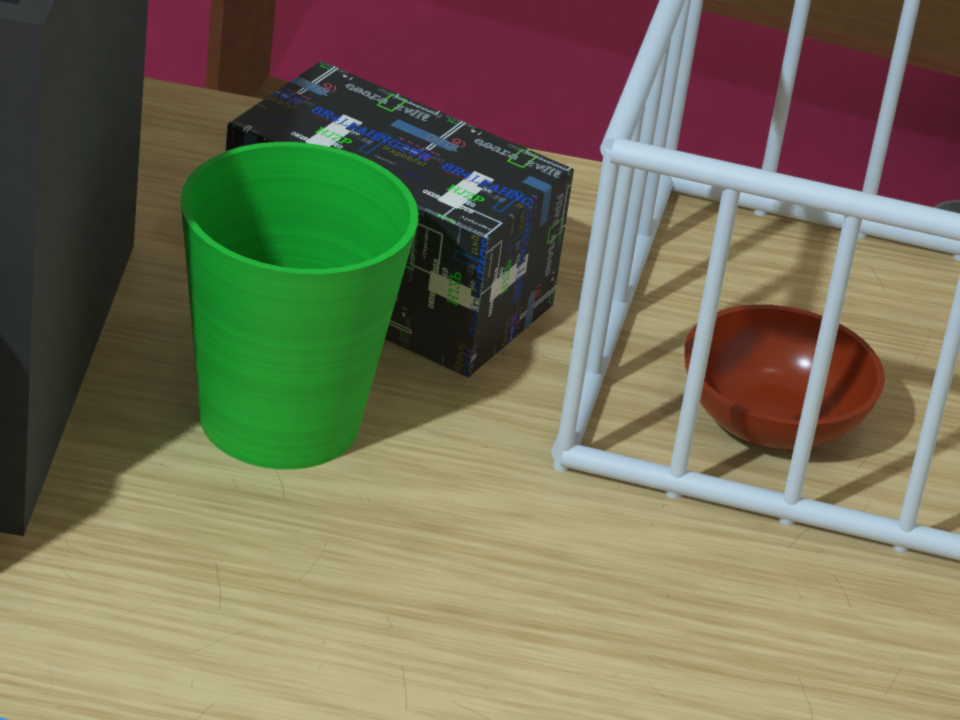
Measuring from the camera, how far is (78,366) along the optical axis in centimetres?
123.4

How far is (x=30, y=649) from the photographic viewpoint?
3.670 ft

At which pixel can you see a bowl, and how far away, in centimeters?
(777, 375), 129.9 centimeters

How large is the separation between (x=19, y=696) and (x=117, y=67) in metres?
0.258

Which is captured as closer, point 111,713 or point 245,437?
point 111,713

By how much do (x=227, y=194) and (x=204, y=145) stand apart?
0.191 m

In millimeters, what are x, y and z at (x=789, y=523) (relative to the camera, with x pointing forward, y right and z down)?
(1226, 121, 64)

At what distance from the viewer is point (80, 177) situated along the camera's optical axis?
3.825 ft

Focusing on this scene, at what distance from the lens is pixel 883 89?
11.071ft

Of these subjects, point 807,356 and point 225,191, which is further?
point 807,356

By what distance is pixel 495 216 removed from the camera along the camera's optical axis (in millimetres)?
1253

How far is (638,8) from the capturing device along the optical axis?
3.458 meters

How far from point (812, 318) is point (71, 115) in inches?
13.37

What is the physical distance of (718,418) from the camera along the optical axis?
1250 mm

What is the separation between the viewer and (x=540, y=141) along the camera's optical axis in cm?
320.8

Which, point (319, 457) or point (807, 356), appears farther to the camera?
point (807, 356)

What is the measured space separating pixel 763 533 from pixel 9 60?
1.181ft

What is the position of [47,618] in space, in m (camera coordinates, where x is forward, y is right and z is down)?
(1.133, -0.157, 0.094)
